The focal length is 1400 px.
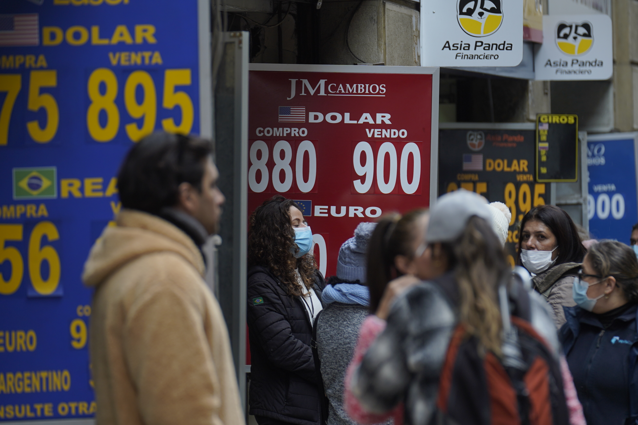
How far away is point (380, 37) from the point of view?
39.7ft

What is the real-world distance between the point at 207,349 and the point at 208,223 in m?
0.49

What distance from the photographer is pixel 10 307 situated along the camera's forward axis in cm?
547

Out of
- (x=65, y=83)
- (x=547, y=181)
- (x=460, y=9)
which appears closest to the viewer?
(x=65, y=83)

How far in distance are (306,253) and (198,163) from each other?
4600 millimetres

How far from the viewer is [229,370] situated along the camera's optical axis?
4059mm

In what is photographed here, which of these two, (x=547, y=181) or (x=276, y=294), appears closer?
(x=276, y=294)

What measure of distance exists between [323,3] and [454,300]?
9.08 meters

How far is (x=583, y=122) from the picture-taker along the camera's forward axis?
21.3 m

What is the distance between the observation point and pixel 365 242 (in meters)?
6.62

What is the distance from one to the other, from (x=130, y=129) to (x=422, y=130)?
14.8ft

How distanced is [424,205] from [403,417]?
5646 mm

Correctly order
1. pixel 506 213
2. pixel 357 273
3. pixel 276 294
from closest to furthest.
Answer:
pixel 357 273, pixel 276 294, pixel 506 213

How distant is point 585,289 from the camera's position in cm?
705

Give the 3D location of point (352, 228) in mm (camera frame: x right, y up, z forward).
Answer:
(239, -117, 9914)

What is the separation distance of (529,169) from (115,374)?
39.3 ft

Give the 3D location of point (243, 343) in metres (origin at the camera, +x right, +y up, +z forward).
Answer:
(-0.33, -0.57, 6.06)

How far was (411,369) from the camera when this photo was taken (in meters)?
3.65

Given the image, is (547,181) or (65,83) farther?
(547,181)

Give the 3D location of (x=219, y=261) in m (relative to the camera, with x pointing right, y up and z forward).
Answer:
(-0.44, -0.22, 6.20)

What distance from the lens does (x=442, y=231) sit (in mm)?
3814

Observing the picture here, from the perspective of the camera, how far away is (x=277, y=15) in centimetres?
1223
